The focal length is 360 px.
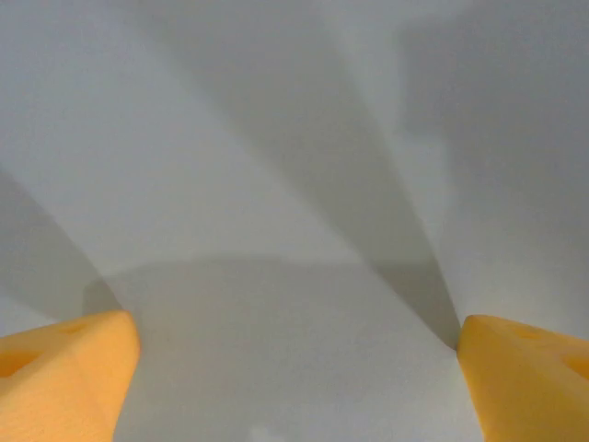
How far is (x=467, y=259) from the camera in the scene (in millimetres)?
87

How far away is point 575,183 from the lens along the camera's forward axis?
8.4 cm

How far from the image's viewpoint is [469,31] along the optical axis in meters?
0.079

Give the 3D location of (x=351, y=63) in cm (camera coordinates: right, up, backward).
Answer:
(1.3, 3.5, -8.0)

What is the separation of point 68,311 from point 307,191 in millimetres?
68

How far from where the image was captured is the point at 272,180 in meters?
0.084

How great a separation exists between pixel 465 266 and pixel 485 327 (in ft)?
0.048

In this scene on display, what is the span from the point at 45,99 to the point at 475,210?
0.339 ft

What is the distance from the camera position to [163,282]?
0.291 ft

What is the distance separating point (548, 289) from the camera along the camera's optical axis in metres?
0.088

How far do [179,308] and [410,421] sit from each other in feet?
0.222

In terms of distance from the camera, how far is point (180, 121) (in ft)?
0.270

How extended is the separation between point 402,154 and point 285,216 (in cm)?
3.1

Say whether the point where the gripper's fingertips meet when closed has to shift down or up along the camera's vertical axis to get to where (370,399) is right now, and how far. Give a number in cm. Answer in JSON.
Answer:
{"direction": "down", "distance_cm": 1.7}

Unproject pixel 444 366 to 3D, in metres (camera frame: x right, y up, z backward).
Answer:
(0.039, -0.038, -0.092)

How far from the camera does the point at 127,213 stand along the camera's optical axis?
0.282 feet

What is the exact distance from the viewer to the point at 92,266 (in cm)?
8.8

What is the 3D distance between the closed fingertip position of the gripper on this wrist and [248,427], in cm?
2.9

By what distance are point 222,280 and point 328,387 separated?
3.9 centimetres

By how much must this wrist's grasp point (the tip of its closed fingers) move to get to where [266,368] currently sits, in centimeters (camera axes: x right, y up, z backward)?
(-0.8, -0.9, 0.3)

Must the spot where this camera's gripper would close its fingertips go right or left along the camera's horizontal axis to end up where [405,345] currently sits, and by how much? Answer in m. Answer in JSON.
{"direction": "right", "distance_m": 0.028}

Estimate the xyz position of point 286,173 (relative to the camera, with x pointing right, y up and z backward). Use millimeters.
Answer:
(-2, 11, -84)
